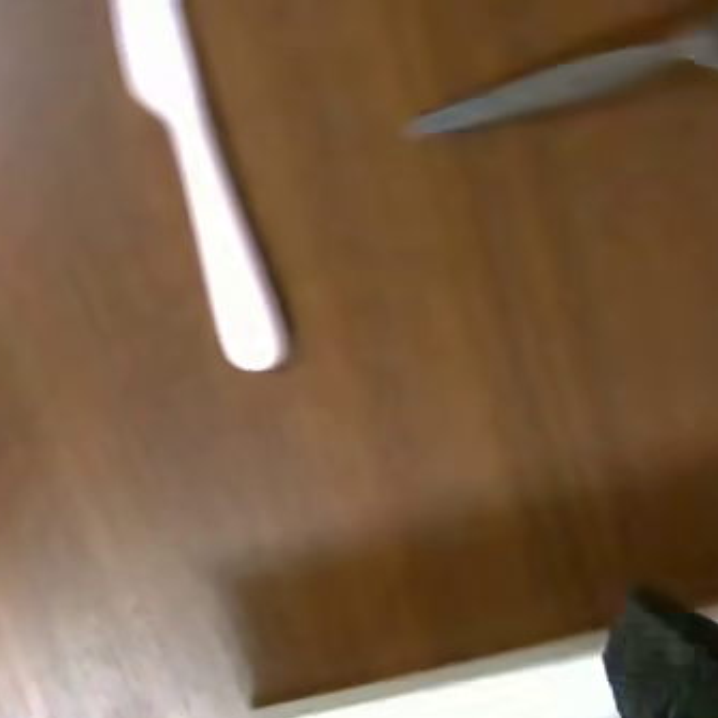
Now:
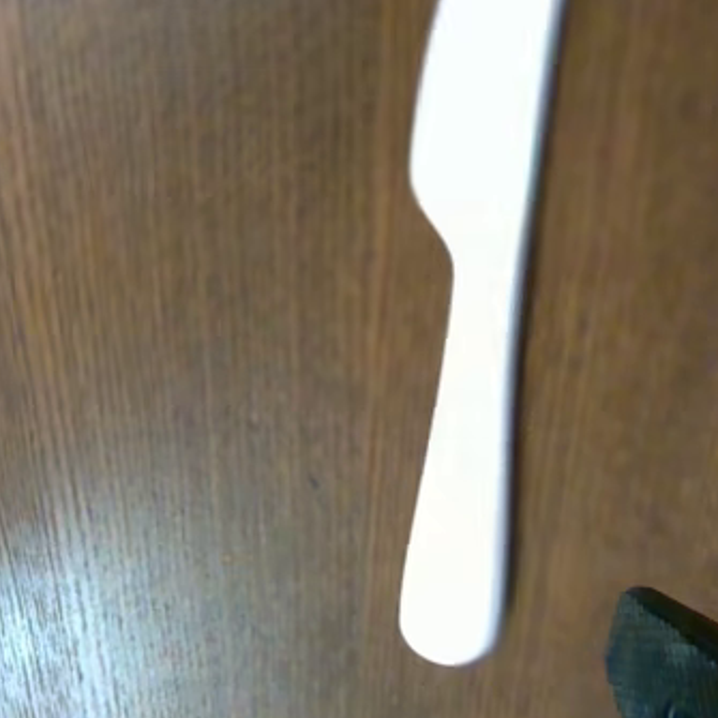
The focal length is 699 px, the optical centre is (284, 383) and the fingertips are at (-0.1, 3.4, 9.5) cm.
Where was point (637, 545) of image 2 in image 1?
[347, 261]
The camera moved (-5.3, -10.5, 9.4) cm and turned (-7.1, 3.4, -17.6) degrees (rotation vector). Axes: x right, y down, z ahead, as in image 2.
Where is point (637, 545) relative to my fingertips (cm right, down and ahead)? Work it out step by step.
In image 1: (347, 261)
Lens distortion: small
Without the rotation = (347, 261) rotated by (7.1, -3.4, 17.6) degrees = (355, 191)
Parallax in y = 191 − 545 = -354 px
Pixels from centre = 191 − 383 = -192 px
Depth = (focal length × move down − pixels from centre × move ahead) ÷ parallax = (699 × (-10.5) − (-192) × 9.4) ÷ (-354) = (-7339.5 − (-1804.8)) ÷ (-354) = -5534.7 ÷ (-354) = 15.6 cm
Right of the camera = (x − centre x) × depth ÷ focal length = (637 − 284) × 15.6 ÷ 699 = 7.9 cm
Down from the camera = (y − centre y) × depth ÷ focal length = (545 − 383) × 15.6 ÷ 699 = 3.6 cm
From the fingertips = (right, down, depth) − fingertips = (7.9, 3.6, 15.6) − (-0.1, 3.4, 9.5) = (8.0, 0.2, 6.1) cm
Is that point where the fingertips would close? no
